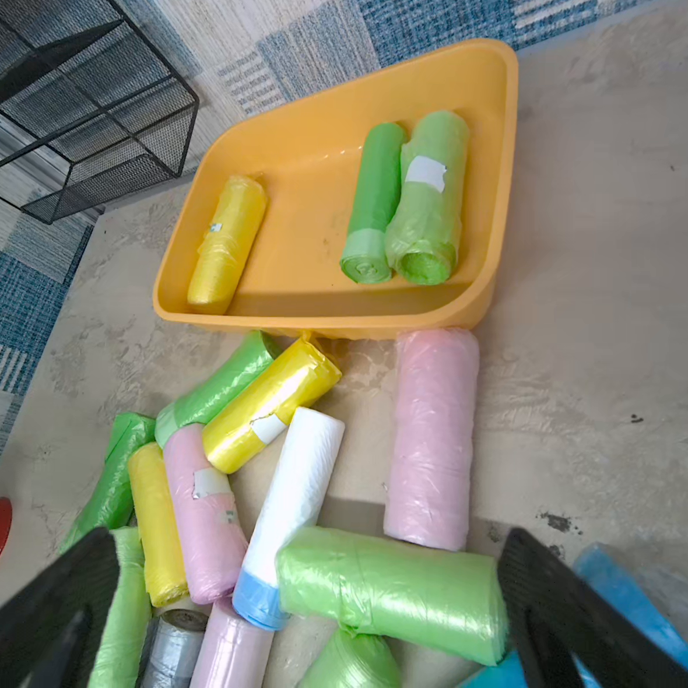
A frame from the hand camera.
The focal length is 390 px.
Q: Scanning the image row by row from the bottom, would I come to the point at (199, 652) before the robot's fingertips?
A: yes
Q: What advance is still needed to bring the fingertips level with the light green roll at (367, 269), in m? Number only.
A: 0.277
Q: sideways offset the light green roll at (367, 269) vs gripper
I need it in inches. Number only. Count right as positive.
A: +2.0
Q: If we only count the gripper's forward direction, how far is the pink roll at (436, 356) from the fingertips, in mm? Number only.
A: 175
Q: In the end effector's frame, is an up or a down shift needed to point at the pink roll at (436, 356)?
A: down
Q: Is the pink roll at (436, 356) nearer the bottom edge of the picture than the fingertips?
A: no
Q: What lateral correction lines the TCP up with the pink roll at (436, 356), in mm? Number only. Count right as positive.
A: +88
